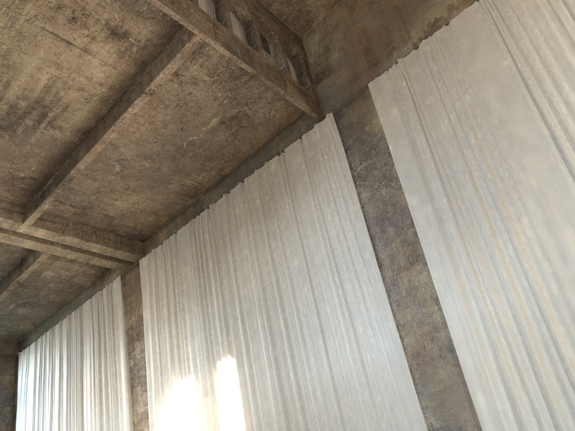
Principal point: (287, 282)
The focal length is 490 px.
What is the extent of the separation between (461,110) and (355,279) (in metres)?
3.59

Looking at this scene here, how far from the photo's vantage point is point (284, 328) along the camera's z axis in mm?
10609

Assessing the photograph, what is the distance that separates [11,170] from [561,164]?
1159 cm

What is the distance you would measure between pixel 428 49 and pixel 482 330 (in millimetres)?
5584

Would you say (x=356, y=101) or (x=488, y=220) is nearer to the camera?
(x=488, y=220)

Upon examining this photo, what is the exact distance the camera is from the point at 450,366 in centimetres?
820

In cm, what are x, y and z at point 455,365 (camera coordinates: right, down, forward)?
(277, 137, 815)

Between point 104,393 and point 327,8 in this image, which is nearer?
point 327,8

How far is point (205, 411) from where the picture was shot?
11772 mm

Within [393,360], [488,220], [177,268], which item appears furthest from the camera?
[177,268]

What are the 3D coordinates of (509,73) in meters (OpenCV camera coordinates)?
(3.78, -3.56, 8.39)

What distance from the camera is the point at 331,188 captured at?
10.6 meters

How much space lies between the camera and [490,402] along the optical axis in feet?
24.6

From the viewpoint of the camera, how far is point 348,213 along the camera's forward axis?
10.1m

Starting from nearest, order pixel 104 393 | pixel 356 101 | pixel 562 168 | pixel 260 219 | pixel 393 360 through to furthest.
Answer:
pixel 562 168
pixel 393 360
pixel 356 101
pixel 260 219
pixel 104 393

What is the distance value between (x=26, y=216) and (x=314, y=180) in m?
7.60

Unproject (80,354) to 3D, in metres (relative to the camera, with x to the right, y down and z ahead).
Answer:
(-6.92, 2.41, 16.49)

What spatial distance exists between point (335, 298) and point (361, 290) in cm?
61

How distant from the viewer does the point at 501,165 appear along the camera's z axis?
8.16 metres

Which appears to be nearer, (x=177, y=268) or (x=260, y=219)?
(x=260, y=219)

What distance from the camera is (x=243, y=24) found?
1088 cm

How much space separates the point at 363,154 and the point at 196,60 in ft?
12.8

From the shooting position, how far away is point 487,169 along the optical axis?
27.1 feet
